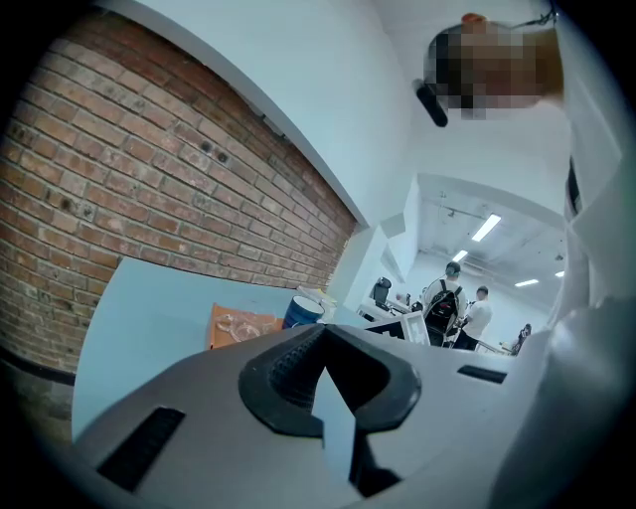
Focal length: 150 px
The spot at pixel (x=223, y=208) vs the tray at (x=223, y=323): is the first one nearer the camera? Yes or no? no
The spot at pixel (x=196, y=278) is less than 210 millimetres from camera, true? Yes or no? no
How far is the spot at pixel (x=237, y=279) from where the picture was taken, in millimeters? 632 millimetres
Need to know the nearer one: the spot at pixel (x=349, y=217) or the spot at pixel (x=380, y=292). the spot at pixel (x=349, y=217)
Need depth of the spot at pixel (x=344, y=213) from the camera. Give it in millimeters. 1093 millimetres
